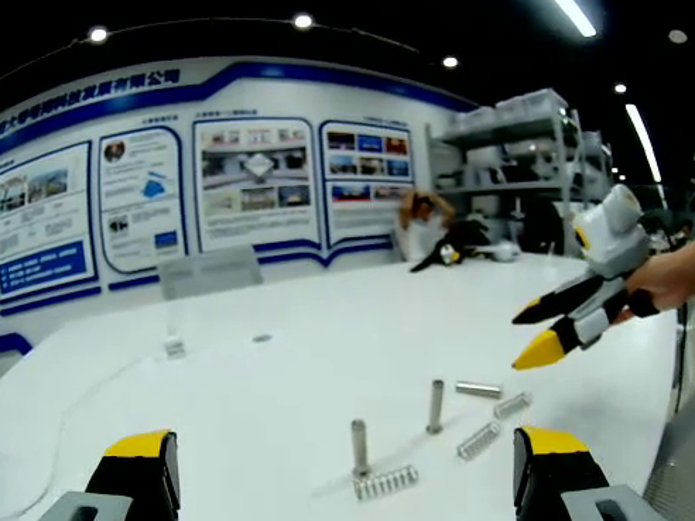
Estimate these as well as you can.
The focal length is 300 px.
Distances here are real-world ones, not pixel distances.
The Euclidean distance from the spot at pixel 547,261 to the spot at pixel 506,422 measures 130 centimetres.
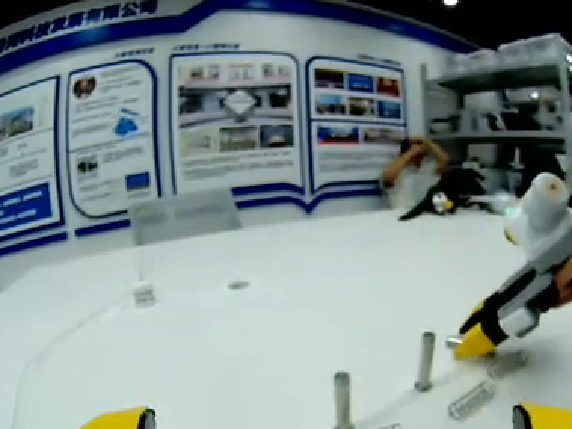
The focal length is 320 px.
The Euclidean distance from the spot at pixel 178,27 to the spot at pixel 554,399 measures 261 centimetres.
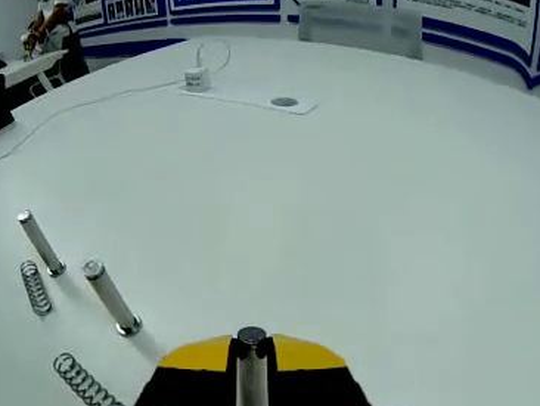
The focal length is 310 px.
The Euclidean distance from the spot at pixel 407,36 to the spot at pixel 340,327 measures 103 centimetres.
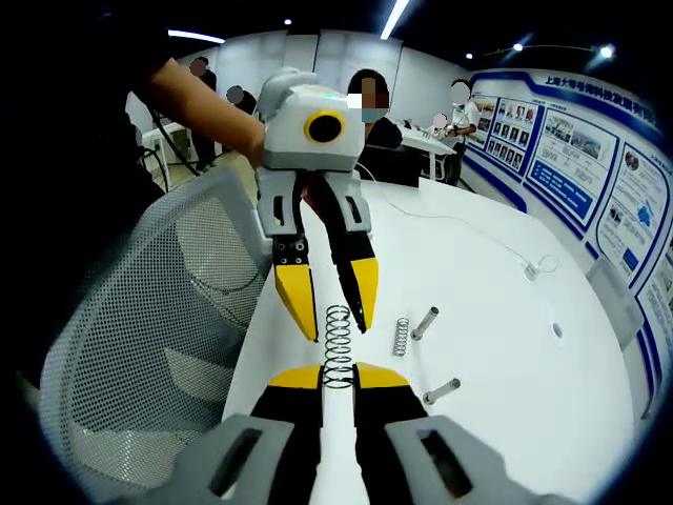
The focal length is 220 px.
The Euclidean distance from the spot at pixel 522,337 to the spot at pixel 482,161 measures 387 centimetres.
